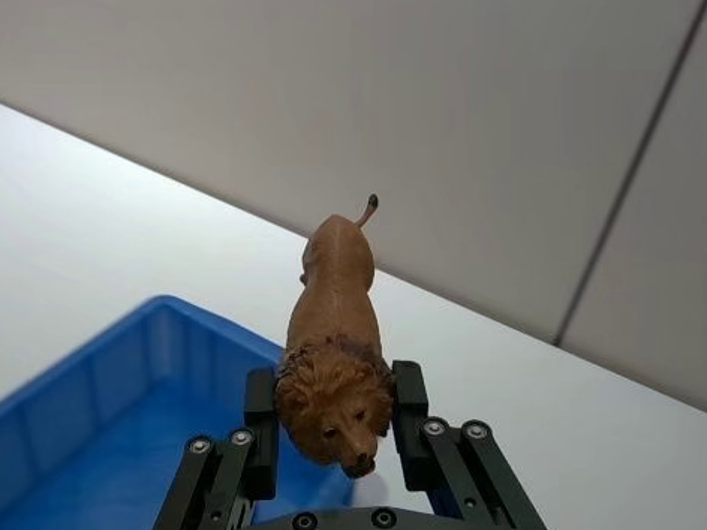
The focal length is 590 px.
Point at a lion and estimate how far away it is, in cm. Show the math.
Position in the image: (340, 322)
Edge pixels: (286, 336), (379, 336)
Span in pixels = 379 - 286 = 93 px
Physical span: about 2.6 cm
Depth = focal length * physical span / span in pixels = 590 * 2.6 / 93 = 16.5 cm
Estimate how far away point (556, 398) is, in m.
0.46
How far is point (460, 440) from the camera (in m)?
0.14
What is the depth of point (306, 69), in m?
0.54
